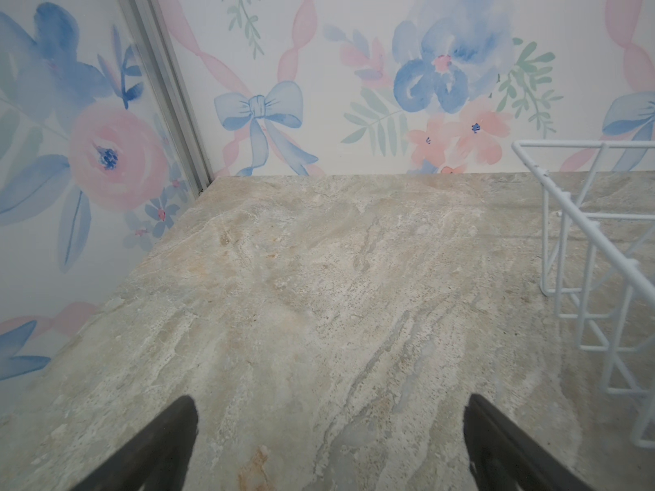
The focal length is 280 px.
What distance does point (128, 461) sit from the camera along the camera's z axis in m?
0.064

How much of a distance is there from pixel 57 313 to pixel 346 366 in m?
0.306

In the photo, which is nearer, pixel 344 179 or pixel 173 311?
pixel 173 311

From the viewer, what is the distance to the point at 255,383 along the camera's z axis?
0.651 ft

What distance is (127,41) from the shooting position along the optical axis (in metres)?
0.367

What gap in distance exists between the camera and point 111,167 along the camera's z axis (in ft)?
1.135

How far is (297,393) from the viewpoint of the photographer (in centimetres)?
19.0

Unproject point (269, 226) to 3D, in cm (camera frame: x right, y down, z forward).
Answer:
(-7.4, -2.3, 35.4)

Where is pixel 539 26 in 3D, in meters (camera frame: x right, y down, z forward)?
(0.260, -0.252, 0.340)

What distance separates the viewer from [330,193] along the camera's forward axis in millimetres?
407

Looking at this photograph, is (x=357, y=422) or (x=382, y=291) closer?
(x=357, y=422)

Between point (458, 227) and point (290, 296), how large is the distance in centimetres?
21.1

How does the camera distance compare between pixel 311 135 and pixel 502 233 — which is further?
pixel 311 135

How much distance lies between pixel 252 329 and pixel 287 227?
0.479 feet

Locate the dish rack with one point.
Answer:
(561, 210)

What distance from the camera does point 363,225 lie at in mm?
342

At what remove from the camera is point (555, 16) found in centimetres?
33.4

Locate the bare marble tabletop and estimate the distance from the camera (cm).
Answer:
(305, 276), 28.0 cm

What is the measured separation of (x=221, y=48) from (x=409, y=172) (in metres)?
0.328
